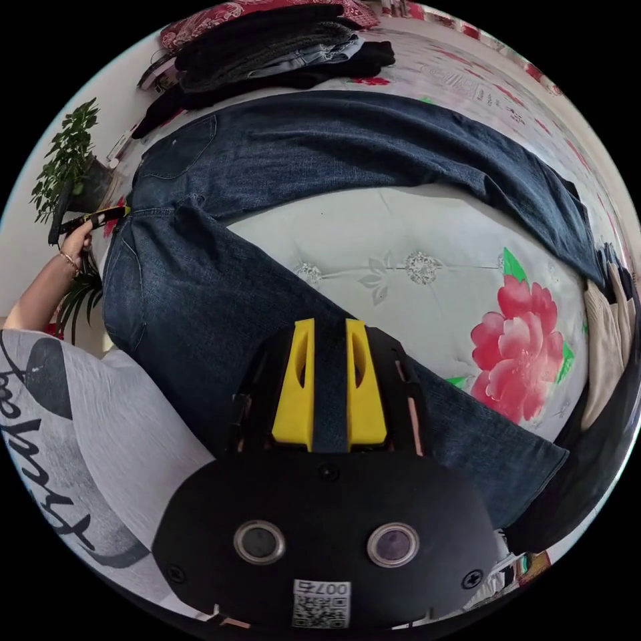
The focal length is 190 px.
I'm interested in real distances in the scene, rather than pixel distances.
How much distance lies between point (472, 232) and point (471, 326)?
0.518 ft

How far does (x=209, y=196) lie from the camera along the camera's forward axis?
0.911ft

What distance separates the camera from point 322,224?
0.26m

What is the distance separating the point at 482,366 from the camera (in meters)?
0.23

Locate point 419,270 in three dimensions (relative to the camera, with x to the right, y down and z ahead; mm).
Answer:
(144, -85, 243)

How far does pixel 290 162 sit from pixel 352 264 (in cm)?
23.2

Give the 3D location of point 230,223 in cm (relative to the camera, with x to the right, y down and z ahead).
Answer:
(-16.4, -19.3, 28.9)

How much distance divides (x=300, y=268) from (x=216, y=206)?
0.724 ft

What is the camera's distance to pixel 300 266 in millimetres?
267

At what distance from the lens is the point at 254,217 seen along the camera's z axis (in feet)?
0.91

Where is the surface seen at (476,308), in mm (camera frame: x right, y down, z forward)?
(241, -32, 230)

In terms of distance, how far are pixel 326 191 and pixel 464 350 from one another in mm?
331

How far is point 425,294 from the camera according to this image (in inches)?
9.56

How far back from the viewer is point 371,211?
0.820ft

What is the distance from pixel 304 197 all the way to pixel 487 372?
41.5cm

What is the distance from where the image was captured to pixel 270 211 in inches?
10.72

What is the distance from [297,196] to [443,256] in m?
0.25

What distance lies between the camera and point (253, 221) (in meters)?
0.28
